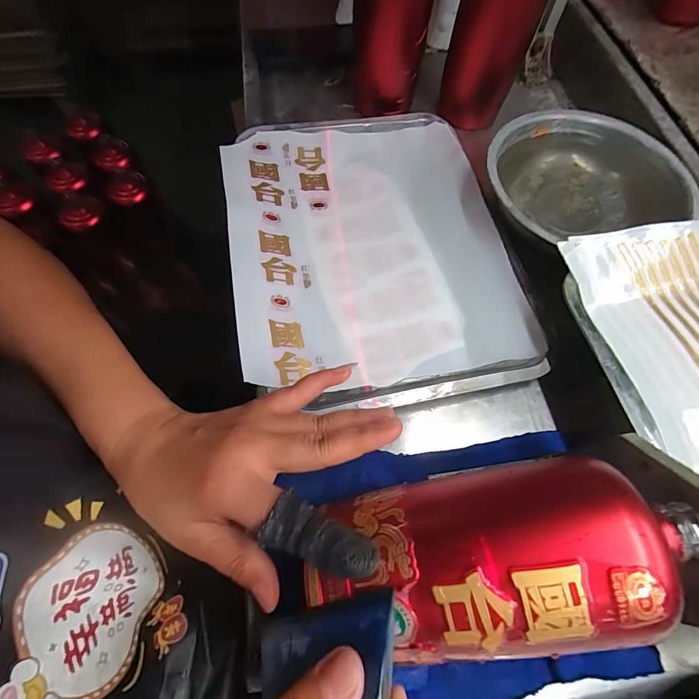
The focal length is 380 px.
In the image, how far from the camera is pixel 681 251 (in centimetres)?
31.0

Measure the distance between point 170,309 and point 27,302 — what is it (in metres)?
0.621

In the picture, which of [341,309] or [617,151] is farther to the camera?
[617,151]

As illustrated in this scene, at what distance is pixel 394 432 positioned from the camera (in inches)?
8.43

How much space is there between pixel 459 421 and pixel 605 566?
17.4 centimetres

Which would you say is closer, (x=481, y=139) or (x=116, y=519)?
(x=116, y=519)

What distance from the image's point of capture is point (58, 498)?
7.72 inches

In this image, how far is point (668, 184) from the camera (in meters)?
0.381

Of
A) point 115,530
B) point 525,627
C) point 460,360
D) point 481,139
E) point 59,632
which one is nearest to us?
point 525,627

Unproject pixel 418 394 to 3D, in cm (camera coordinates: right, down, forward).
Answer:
(5.6, 3.6, 30.5)

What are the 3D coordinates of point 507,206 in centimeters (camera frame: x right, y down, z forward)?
(14.7, -13.3, 34.9)

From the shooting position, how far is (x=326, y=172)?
0.426 meters

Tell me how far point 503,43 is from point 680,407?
39.6 centimetres

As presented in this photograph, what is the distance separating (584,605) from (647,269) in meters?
0.269

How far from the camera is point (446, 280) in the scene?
1.233 ft

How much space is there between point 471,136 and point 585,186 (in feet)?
0.495

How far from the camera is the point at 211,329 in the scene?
0.893 meters

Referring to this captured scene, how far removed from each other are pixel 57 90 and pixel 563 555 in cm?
199.0

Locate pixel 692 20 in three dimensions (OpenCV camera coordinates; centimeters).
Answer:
(49.6, -47.5, 54.3)

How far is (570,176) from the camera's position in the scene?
0.416 metres

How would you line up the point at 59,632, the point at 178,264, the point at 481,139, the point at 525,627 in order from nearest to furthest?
the point at 525,627 < the point at 59,632 < the point at 481,139 < the point at 178,264

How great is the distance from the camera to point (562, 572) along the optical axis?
15.5cm
